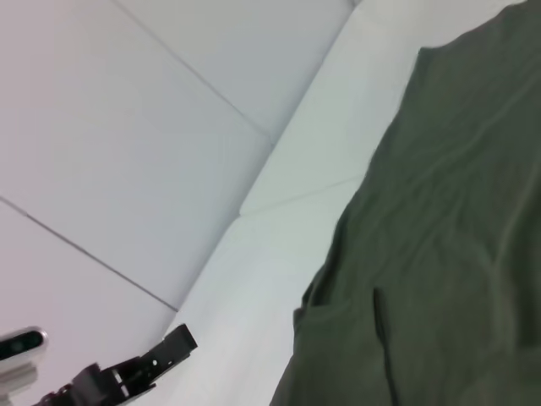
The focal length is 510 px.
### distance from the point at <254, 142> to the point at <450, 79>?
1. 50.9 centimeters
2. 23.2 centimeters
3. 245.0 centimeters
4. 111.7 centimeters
1

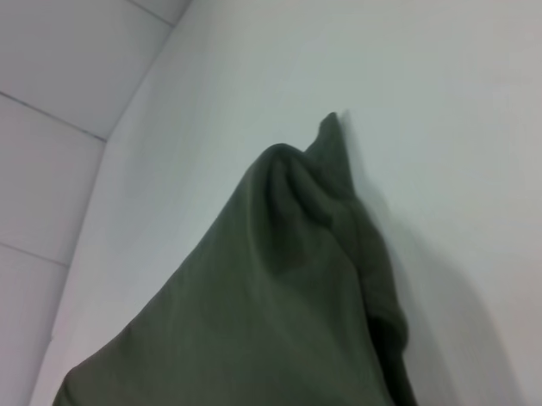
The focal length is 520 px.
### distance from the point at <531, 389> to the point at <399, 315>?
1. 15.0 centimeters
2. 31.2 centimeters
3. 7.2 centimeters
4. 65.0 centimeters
3

